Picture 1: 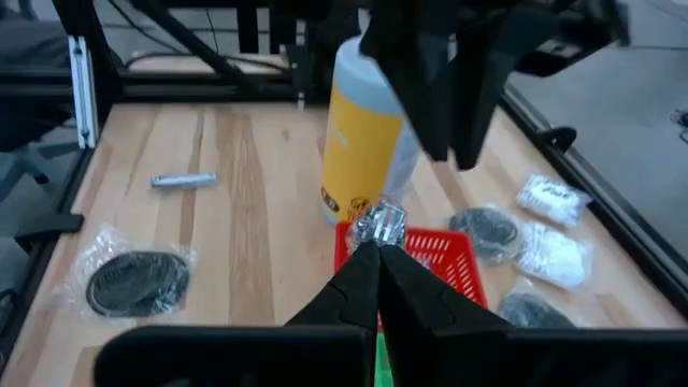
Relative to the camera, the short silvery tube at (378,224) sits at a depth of 134 mm.
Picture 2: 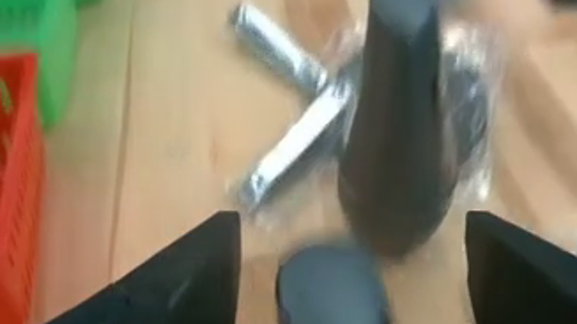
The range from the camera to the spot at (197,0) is 362 mm.
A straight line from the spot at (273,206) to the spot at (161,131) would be 74 mm long.
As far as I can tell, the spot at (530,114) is 280 mm from the camera.
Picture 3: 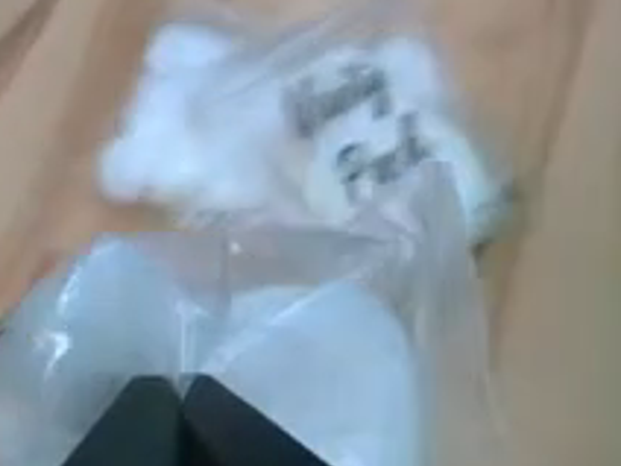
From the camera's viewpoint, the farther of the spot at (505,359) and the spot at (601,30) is the spot at (601,30).
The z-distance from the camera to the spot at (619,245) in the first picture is 498 mm.
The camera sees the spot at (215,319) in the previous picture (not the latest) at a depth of 84 mm.
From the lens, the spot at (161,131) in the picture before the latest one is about 284 mm away.
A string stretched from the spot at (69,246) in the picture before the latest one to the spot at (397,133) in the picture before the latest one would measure 146 mm.
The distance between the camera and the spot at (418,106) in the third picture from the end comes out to 167 mm.
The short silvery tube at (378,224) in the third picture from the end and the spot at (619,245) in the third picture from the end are 534 mm apart.
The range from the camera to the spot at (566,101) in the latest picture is 380 mm.
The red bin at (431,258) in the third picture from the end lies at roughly 419 mm from the camera.
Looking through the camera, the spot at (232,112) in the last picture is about 314 mm away.
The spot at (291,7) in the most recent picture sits 390 mm from the camera.
